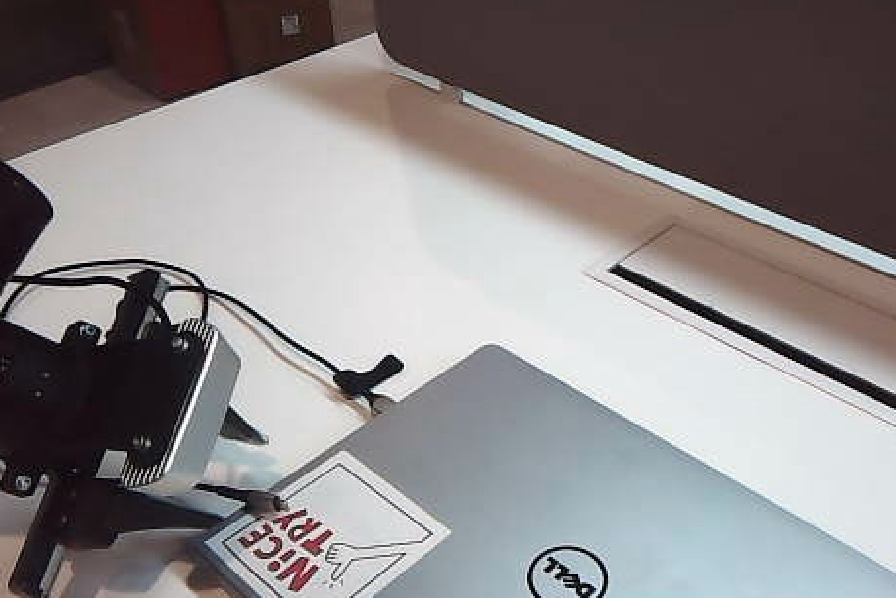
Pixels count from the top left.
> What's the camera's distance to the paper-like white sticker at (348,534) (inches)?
Approx. 18.4 inches.
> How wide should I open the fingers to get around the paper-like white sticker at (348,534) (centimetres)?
Approx. 9.1 centimetres.
